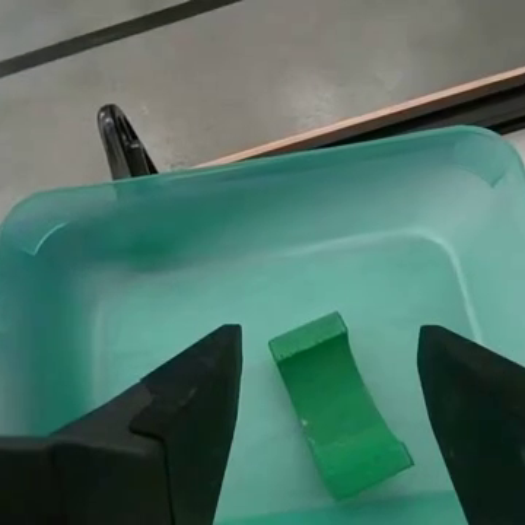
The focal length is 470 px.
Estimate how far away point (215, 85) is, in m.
1.379
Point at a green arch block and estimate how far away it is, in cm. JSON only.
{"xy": [334, 409], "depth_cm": 18.1}
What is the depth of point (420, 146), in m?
0.172
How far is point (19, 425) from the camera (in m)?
0.168
